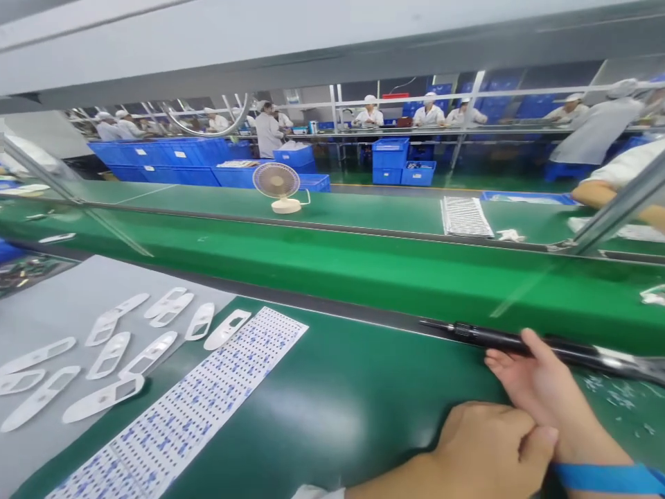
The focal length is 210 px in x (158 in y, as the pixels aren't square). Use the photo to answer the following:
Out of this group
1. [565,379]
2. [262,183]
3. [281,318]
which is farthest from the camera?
[262,183]

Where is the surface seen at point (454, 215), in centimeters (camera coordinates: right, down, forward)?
(40.3, -14.8, 67.0)

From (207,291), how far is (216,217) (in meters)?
0.420

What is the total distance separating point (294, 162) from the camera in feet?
11.056

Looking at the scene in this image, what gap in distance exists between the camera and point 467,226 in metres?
0.619

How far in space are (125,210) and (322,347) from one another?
45.85 inches

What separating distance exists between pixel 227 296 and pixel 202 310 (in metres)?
0.055

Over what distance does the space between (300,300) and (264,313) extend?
0.077 metres

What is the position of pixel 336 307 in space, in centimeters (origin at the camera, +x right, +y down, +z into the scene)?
(1.1, 15.4, 43.5)

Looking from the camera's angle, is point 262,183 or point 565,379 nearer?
point 565,379

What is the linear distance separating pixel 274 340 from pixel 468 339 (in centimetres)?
32.2

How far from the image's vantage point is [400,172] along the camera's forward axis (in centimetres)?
287.3

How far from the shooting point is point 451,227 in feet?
2.049

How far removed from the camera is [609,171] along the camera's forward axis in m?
0.621

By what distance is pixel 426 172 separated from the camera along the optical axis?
9.925 feet

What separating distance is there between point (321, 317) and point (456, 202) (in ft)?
2.359

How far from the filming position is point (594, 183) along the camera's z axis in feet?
2.107

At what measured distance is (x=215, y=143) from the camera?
8.037ft

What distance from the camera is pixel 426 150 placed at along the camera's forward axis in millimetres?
3933

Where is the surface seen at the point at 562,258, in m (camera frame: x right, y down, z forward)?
(0.604, 0.031, 0.508)

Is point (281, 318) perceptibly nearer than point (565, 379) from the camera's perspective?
No

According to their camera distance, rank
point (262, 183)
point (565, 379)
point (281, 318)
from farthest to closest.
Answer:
1. point (262, 183)
2. point (281, 318)
3. point (565, 379)
